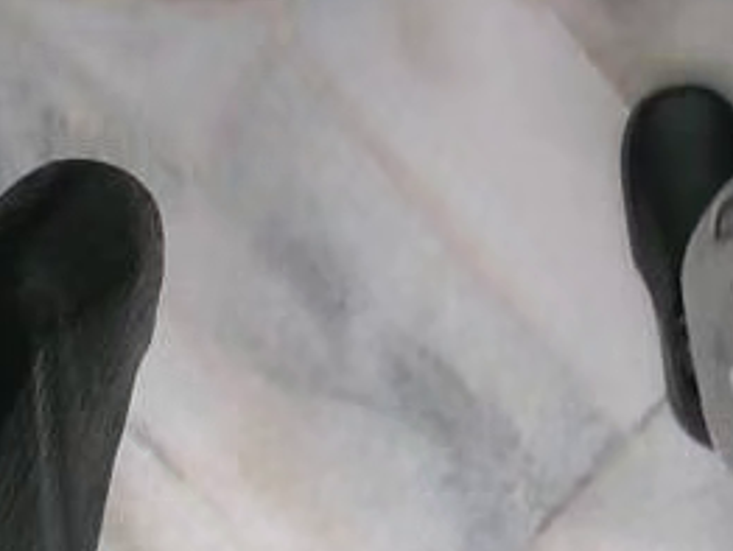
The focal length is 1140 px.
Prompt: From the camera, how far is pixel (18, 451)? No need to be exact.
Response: 7cm

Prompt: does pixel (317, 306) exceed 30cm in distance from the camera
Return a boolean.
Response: true

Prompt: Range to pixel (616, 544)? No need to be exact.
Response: 64cm

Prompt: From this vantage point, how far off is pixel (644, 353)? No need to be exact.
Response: 62cm

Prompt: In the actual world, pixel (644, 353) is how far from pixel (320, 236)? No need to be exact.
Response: 19cm

